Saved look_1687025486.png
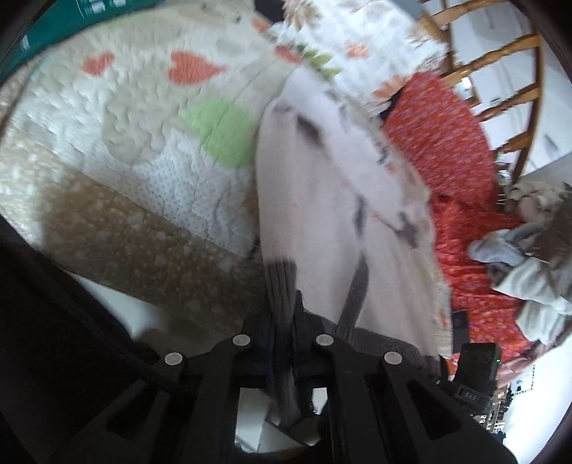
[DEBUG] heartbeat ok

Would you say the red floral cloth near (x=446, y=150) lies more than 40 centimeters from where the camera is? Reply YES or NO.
YES
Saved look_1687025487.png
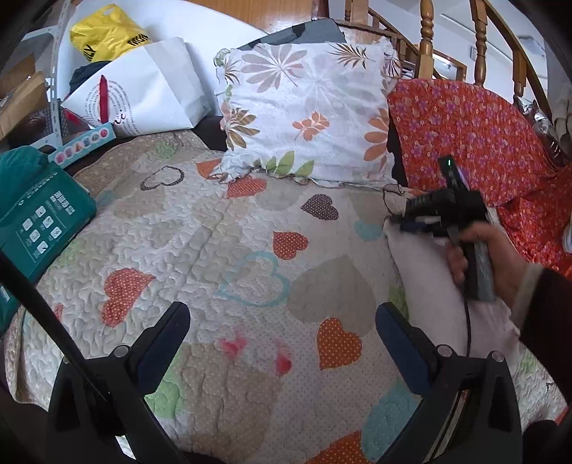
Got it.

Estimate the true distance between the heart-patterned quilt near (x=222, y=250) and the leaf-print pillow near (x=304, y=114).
35.3 centimeters
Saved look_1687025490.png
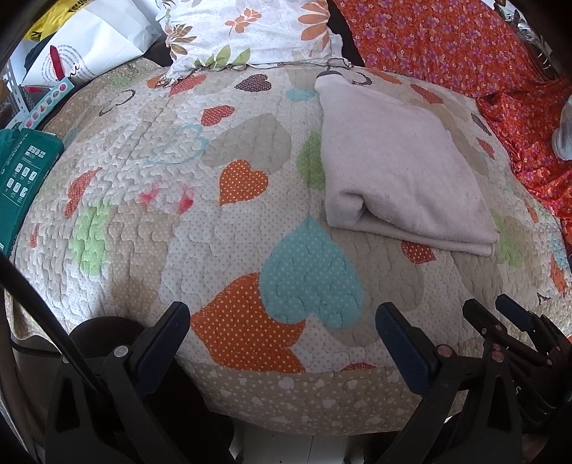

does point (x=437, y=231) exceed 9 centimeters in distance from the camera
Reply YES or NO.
YES
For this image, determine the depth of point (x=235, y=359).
16.4 centimeters
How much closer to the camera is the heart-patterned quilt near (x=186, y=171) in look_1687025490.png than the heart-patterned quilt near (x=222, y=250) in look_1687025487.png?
7.6 centimeters
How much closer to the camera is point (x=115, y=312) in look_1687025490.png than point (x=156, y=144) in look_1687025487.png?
36.6 centimeters
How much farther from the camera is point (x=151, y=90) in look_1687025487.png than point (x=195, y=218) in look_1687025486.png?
24.9 centimeters
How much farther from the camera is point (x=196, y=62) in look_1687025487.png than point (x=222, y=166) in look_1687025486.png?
33.3 centimeters
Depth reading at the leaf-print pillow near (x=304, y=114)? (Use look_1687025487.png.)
44.1 centimeters
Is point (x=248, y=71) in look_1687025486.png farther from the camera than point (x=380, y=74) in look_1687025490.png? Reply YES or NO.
NO
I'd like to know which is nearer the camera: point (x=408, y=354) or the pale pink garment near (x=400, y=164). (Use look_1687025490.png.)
Point (x=408, y=354)
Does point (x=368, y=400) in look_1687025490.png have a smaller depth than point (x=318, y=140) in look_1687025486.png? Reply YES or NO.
YES
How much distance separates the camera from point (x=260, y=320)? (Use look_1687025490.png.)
17.0 centimeters
